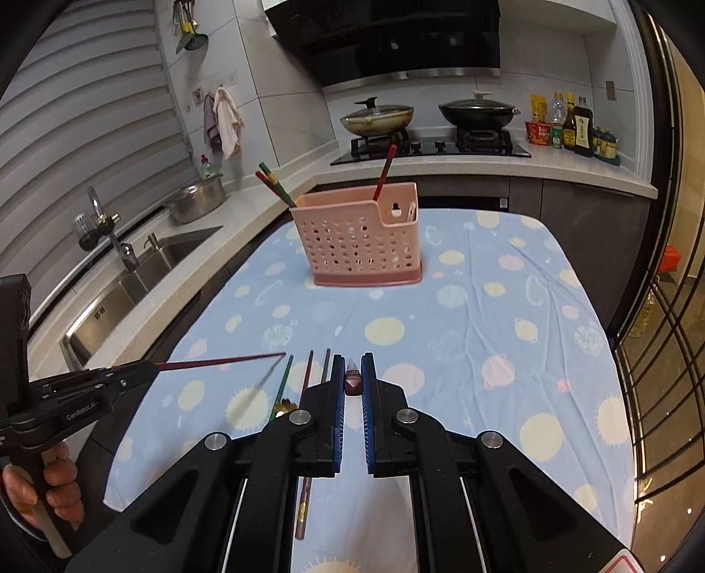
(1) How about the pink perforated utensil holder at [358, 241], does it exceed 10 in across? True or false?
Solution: false
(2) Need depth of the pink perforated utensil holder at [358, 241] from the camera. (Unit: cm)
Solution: 38.8 cm
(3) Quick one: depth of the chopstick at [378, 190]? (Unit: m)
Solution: 0.341 m
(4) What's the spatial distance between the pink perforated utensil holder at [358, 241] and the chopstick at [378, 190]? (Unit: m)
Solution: 0.081 m
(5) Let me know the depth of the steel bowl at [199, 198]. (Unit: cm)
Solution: 83.5 cm
